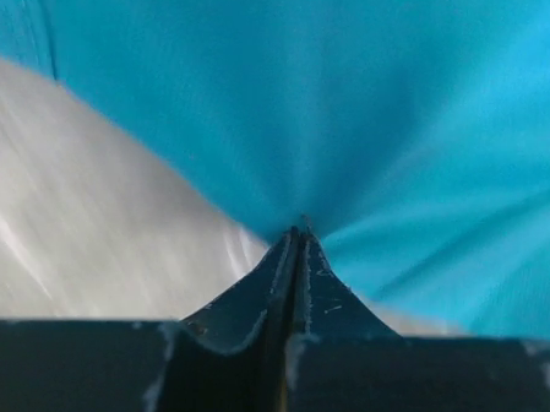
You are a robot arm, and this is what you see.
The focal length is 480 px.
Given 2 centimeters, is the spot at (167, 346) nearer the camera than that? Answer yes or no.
No.
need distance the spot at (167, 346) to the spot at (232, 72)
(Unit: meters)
Roughly 0.096 meters.
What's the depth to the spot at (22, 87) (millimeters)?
About 120 millimeters.
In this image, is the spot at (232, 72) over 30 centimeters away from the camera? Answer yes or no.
No.
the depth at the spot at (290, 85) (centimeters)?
Around 12.4 centimeters.
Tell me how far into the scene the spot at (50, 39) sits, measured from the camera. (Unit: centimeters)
Estimated at 11.3 centimeters.
